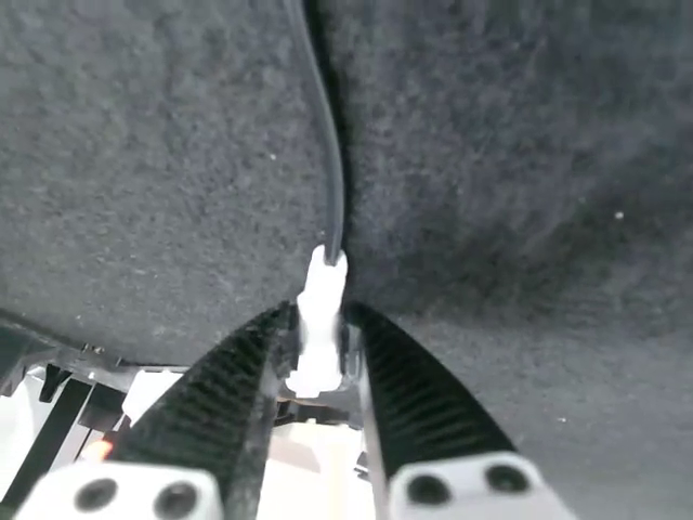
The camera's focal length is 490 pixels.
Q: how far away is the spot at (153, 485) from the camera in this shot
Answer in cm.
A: 7.4
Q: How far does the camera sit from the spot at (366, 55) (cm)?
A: 7.1
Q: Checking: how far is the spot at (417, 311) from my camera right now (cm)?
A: 12.5
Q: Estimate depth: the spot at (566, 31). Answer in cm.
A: 6.3
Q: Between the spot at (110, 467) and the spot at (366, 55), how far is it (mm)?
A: 74
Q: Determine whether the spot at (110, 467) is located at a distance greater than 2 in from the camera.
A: yes
